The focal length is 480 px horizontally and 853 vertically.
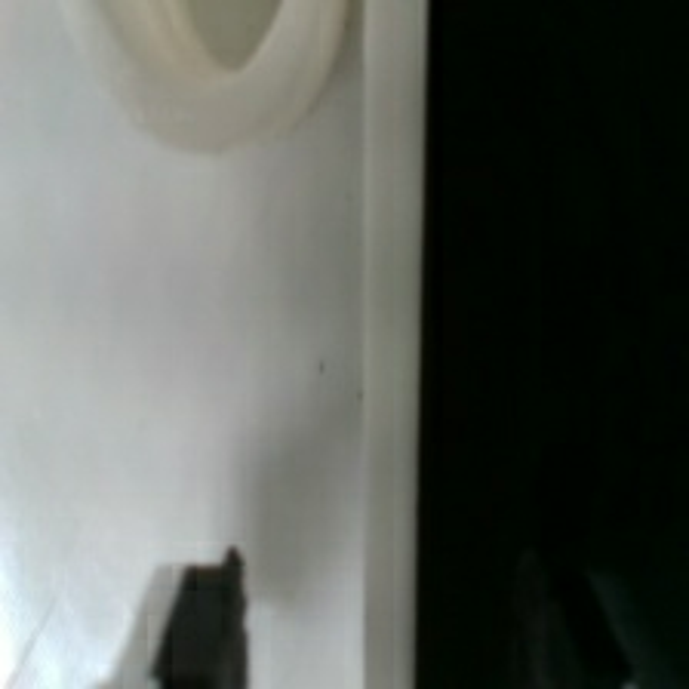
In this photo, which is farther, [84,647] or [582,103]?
[84,647]

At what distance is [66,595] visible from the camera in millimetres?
107

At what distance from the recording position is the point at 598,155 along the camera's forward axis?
86mm

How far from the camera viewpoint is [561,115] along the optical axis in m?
0.09

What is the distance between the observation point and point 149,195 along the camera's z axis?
0.305 feet

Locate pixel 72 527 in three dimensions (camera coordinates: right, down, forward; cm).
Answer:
(-5.9, 2.3, 10.5)

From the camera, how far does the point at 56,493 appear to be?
104mm

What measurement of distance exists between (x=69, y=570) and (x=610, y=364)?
11.3 cm

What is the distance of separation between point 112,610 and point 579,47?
11.2cm

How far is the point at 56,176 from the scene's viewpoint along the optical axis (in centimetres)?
9.4

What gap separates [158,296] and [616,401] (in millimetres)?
89

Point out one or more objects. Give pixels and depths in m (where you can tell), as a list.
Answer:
- round raised socket (232, 78)
- black table (555, 339): 0.090 m
- white panel (216, 339)

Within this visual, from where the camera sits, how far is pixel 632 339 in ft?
0.29

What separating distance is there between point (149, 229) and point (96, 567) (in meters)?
0.04

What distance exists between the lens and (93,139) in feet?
0.30

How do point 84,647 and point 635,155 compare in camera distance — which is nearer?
point 635,155

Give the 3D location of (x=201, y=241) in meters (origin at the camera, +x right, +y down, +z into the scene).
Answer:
(-0.028, -0.011, 0.093)
